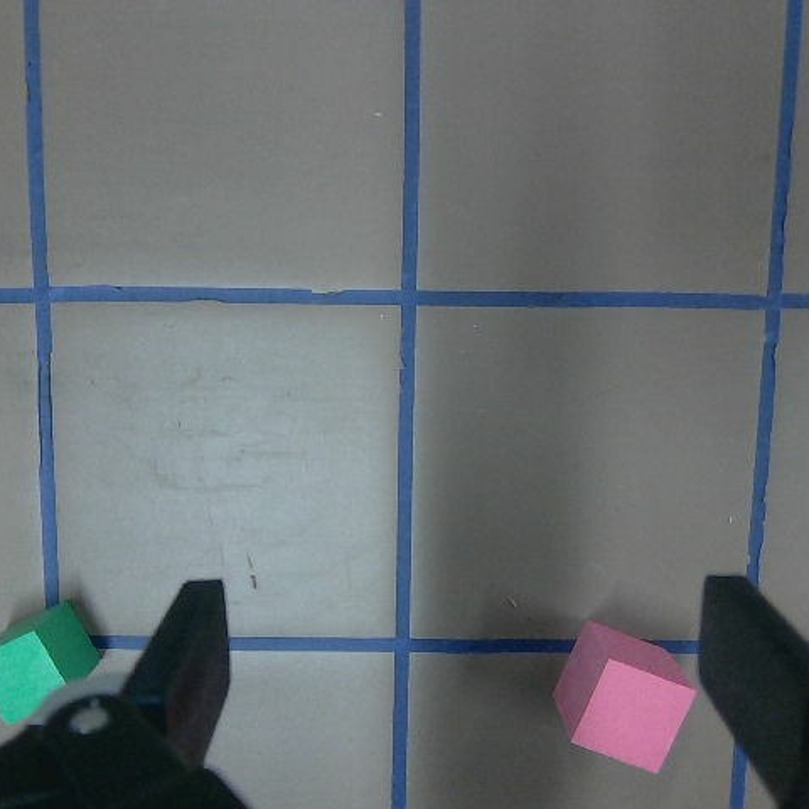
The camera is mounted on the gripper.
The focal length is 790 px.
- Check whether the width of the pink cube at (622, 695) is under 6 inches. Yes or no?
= Yes
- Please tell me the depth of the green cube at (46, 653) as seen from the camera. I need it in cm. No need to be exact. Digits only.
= 48
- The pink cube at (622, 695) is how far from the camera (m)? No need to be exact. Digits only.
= 0.48
